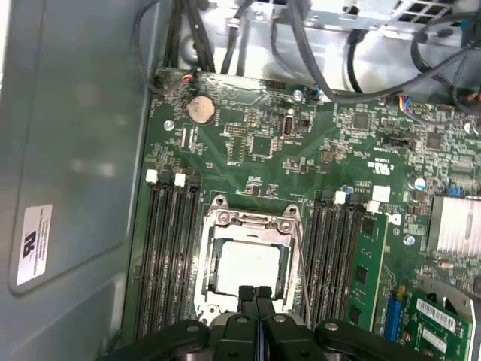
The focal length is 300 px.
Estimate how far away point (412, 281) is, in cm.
22.9
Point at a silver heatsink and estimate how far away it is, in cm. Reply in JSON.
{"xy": [455, 229], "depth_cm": 21.9}
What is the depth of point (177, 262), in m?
0.227
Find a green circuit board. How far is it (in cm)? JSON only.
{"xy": [271, 150], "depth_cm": 22.9}
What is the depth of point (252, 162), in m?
0.228
